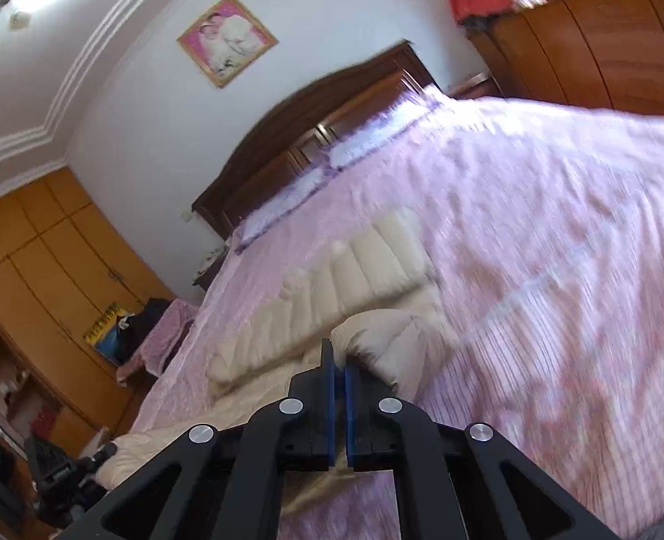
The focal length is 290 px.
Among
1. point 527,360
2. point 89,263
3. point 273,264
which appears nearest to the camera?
point 527,360

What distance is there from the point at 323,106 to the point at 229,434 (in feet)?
6.98

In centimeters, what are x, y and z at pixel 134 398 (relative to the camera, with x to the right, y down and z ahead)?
(-148.5, 94.5, 166.9)

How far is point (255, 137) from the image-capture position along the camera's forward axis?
6.340 feet

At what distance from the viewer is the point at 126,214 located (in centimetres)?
223.8

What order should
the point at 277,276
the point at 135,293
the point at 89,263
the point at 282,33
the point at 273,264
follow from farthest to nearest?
the point at 135,293, the point at 89,263, the point at 282,33, the point at 273,264, the point at 277,276

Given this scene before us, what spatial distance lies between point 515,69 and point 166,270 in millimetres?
3329

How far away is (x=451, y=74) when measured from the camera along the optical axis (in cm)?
169.4

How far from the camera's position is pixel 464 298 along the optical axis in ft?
1.04

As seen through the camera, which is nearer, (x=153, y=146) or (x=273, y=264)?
(x=273, y=264)

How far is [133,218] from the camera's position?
2.26 meters

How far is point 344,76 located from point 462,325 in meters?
2.01

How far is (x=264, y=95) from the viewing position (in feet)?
5.98

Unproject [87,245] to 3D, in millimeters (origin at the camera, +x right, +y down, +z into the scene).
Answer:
(-2166, -234, 1915)

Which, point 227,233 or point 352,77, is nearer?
point 352,77

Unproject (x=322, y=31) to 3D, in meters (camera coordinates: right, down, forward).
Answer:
(-0.077, -1.709, 1.580)

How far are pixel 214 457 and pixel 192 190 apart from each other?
248.1 centimetres

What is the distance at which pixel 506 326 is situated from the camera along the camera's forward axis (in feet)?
0.78

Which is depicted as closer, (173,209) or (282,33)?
(282,33)

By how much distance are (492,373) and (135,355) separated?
1978 mm

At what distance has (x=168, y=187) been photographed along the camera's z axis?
7.015 feet

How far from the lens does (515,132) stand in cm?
54.7

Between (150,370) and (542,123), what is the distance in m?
2.09
